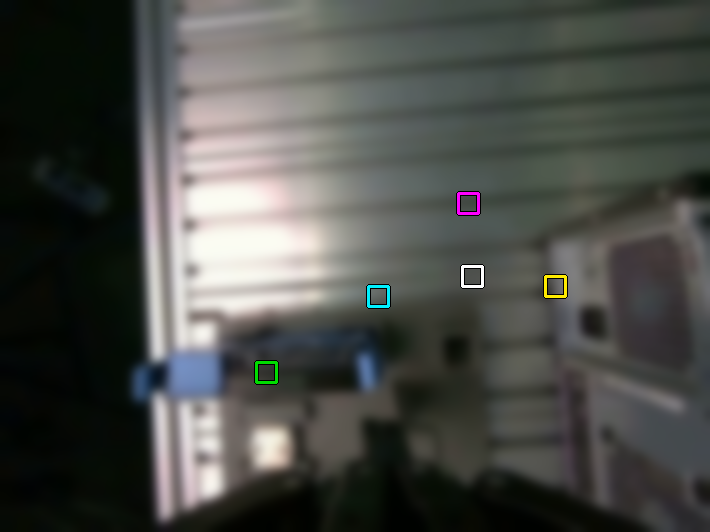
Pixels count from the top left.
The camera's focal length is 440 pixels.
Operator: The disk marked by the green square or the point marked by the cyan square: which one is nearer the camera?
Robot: The disk marked by the green square is closest.
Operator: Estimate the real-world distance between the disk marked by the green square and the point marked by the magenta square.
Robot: 9.2 inches or so.
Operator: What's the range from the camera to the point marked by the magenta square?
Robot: 14.5 inches from the camera.
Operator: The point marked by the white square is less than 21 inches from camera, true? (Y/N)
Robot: Y
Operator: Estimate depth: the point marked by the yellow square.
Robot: About 13.8 inches.
